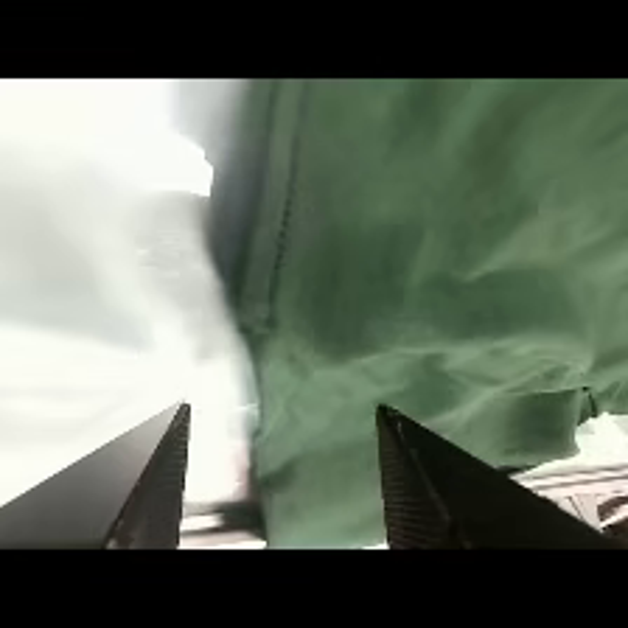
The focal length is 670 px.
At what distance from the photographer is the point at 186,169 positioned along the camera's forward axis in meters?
0.143

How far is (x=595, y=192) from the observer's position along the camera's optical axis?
0.201 m

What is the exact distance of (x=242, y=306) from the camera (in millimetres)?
186

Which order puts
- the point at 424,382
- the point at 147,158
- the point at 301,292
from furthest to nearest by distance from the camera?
the point at 424,382 → the point at 301,292 → the point at 147,158

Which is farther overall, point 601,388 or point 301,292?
point 601,388

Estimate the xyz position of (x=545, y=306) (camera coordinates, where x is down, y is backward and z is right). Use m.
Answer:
(-0.007, -0.245, 0.092)

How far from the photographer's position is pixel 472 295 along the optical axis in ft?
0.740

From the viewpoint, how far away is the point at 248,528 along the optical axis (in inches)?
13.08

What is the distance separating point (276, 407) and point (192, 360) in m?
0.052

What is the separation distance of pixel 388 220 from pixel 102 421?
106mm

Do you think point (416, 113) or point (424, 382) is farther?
point (424, 382)

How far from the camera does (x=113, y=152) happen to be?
0.134 m

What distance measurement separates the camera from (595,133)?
179 mm

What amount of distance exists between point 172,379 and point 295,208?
71 mm

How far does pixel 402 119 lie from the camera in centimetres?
15.2

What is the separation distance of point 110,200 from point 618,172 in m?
0.145

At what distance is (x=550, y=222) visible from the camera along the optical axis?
0.678 feet

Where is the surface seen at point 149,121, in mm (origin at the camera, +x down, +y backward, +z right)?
(-40, -131, -28)

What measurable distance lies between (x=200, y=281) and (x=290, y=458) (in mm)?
130

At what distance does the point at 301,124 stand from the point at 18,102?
0.056 meters

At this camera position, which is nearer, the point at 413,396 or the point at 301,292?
the point at 301,292

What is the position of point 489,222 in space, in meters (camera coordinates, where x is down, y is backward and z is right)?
(-0.030, -0.195, 0.057)

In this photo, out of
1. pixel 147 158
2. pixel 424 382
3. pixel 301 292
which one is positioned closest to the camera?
pixel 147 158
